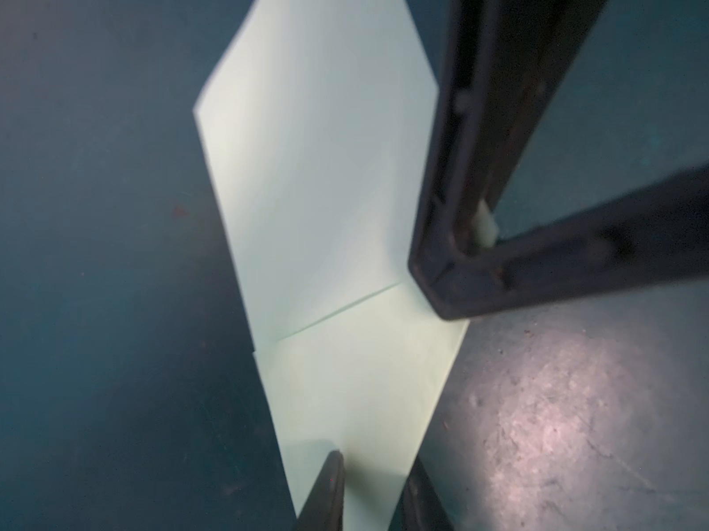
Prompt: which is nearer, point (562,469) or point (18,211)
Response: point (562,469)

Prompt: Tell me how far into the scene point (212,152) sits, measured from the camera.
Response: 141mm

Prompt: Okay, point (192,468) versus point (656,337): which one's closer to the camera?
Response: point (656,337)

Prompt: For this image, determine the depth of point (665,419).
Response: 91mm

